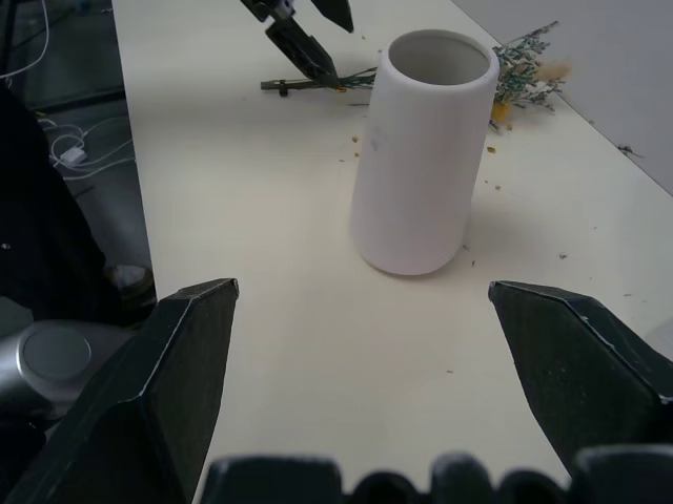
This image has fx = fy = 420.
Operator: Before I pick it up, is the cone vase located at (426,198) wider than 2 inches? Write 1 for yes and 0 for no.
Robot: 1
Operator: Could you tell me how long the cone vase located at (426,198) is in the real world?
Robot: 6.0 inches
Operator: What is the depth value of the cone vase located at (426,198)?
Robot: 9.2 inches
